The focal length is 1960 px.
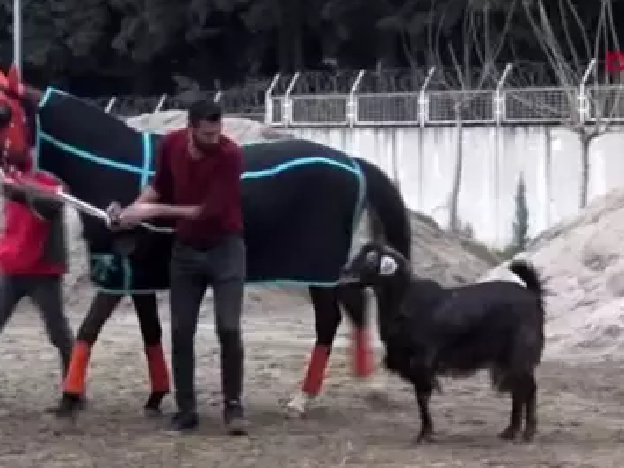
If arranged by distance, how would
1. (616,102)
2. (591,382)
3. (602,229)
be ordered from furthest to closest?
(616,102) → (602,229) → (591,382)

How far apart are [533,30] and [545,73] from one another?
104cm

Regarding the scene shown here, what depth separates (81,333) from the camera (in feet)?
36.2

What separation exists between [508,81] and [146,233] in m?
27.7

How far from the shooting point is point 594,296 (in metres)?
17.4

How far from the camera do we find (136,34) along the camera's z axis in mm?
49818

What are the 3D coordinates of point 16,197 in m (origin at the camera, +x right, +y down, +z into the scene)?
(-1.63, -0.20, 10.83)

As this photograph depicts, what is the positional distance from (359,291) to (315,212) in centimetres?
55

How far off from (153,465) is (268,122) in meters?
29.8

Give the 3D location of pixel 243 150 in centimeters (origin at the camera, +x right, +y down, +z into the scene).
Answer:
(-40, -48, 1137)

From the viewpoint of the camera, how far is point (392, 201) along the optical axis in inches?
478

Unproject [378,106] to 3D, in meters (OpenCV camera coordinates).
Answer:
(1.25, -2.38, 36.71)

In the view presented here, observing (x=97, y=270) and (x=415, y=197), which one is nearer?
(x=97, y=270)

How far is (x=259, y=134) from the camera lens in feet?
80.0

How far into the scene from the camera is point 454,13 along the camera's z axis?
1659 inches

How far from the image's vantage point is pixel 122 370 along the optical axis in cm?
1379

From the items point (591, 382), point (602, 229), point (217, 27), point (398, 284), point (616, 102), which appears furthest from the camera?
point (217, 27)

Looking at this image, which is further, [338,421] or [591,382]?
[591,382]

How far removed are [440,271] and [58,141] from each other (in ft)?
41.2

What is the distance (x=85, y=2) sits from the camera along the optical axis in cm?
5174

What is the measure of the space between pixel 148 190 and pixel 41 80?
4459 cm

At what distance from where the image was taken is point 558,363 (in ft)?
51.0
